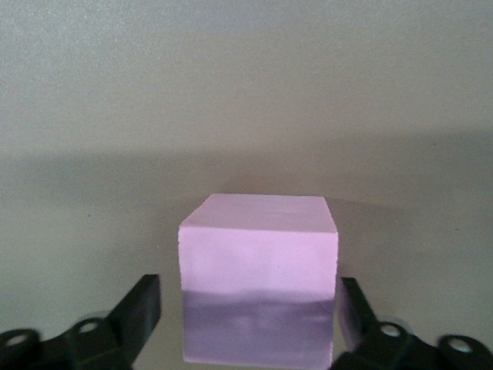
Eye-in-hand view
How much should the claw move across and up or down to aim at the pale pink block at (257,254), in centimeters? 0.6cm to the right, 3.6cm up
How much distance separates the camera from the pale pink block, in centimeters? 12.0cm
